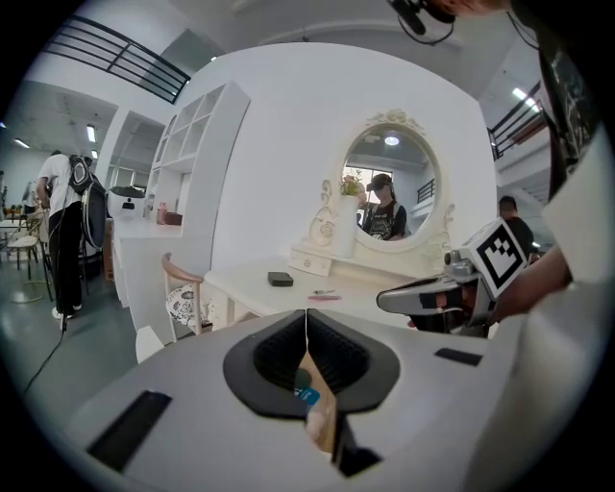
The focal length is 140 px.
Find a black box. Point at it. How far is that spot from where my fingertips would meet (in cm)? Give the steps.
Where the fingertips would meet: pixel (315, 308), depth: about 11.0 cm
Black box: pixel (280, 280), depth: about 39.3 cm
Forward = object depth - fingertip depth = 39.3 - 11.0 = 28.3 cm
Right of the fingertips: about -7.9 cm
Down from the fingertips: about 5.3 cm
Straight-line distance = sqrt(forward^2 + right^2 + down^2) = sqrt(28.3^2 + (-7.9)^2 + 5.3^2) = 29.9 cm
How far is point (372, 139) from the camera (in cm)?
60.6
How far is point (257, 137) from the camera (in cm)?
83.3
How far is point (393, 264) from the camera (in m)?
0.571
